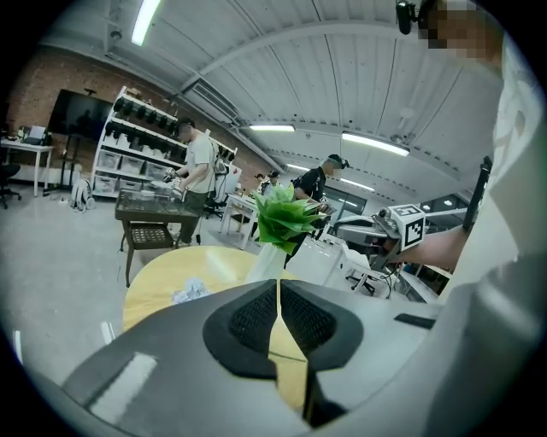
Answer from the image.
Order the spot at (378, 200) and the white vase @ (267, 265) by distance to the camera: which is closest? the white vase @ (267, 265)
How far does the spot at (256, 163) lie from the point of view of this shot? Roughly is fine. 499 cm
Work out which of the spot at (238, 274) and the spot at (363, 224) is closer to the camera. the spot at (363, 224)
What's the distance to the spot at (214, 253) from the camera position? Roughly is fine. 52 cm
quick q: the spot at (360, 220) under 60 cm from the cam? yes
Give me the range from the camera to the spot at (261, 154). Roughly is fine. 461 cm
I need the actual distance from the white vase @ (267, 265) to the spot at (256, 163), not the on-screen one. Roughly is fine. 530 cm
